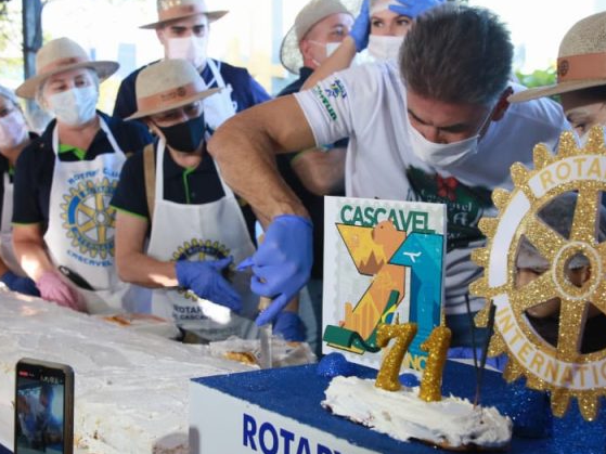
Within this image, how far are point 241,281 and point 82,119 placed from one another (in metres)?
1.10

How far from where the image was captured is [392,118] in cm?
226

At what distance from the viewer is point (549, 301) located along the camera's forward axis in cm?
108

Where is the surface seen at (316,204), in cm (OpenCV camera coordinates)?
(4, -7, 275)

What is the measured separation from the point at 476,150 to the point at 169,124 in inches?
45.2

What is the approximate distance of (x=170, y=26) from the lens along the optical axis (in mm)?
3827

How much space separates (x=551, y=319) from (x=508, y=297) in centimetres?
6

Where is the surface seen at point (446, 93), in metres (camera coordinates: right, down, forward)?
(0.31, -0.29, 1.90)

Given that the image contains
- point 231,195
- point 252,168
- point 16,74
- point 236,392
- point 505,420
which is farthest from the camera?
point 16,74

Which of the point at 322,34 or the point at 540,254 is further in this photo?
the point at 322,34

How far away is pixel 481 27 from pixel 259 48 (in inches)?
643

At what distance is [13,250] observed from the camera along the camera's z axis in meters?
3.95

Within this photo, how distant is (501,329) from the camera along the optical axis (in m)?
1.09

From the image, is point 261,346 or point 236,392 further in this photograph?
point 261,346

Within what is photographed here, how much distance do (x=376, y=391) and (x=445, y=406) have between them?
0.33 feet

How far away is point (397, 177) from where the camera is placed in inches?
87.3

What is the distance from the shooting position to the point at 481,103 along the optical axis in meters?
1.94

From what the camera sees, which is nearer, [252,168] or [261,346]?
[261,346]

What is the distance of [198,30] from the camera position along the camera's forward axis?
3.83 m

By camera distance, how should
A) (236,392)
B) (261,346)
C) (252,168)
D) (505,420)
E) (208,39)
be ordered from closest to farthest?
(505,420) < (236,392) < (261,346) < (252,168) < (208,39)

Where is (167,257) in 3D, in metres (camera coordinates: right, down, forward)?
(-0.46, 0.10, 2.94)

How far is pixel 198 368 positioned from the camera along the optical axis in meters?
1.76

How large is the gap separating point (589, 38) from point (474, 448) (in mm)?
573
